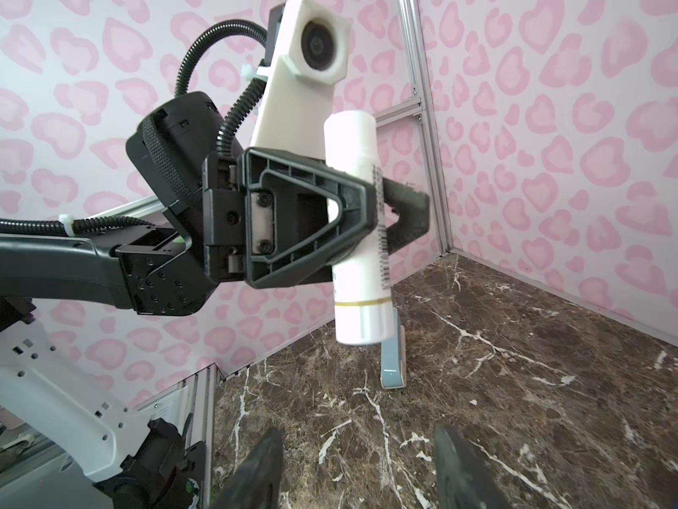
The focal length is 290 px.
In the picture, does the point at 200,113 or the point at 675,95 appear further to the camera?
the point at 675,95

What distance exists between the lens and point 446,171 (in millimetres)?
772

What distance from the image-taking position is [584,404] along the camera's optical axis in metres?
0.375

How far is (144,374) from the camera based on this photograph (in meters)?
0.692

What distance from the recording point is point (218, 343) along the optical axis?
28.91 inches

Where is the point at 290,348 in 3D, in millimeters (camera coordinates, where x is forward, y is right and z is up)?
(691, -113, -212)

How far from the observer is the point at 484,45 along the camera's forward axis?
539 mm

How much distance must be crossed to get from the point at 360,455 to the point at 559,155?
1.896 feet

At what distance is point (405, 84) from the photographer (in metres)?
0.722

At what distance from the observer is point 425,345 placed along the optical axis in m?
0.559

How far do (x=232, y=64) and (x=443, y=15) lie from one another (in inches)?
17.95

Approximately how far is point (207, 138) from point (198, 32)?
1.668 ft

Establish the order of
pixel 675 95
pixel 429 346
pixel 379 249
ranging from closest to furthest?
pixel 379 249, pixel 675 95, pixel 429 346

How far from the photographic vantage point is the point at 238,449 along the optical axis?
50.6 centimetres

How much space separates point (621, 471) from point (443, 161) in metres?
0.665

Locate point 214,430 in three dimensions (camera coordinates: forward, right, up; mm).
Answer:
(560, -235, -315)

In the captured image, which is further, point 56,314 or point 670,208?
point 56,314

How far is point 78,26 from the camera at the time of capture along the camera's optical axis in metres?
0.510

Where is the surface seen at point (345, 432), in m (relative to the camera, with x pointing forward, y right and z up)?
(0.464, 0.013, -0.271)

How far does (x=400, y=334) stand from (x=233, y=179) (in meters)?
0.476

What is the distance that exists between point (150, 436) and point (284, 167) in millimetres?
448

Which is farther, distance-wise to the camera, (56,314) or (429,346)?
(56,314)

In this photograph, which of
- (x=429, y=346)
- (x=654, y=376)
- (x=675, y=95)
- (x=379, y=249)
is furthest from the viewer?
(x=429, y=346)
